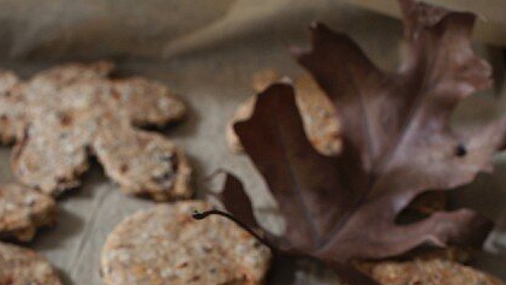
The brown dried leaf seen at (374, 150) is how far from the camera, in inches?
26.9 inches
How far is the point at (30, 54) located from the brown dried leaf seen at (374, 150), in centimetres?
13.0 centimetres
